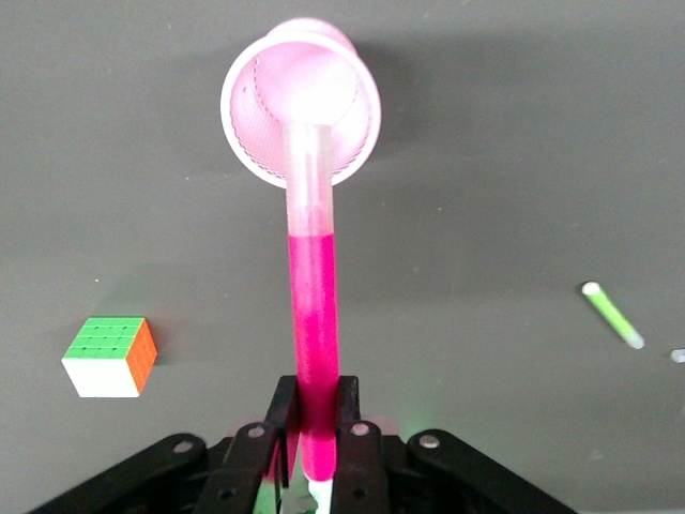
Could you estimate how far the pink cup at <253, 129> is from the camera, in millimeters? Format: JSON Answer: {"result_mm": 276}
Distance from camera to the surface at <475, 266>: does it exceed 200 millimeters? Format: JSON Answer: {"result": true}
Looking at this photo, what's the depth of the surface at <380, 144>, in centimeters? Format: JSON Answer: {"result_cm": 34.7}
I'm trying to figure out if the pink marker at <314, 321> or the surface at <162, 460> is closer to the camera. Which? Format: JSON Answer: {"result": "surface at <162, 460>"}
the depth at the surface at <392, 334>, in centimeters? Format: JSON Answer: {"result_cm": 47.9}
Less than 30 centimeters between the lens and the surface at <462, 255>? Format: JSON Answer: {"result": false}
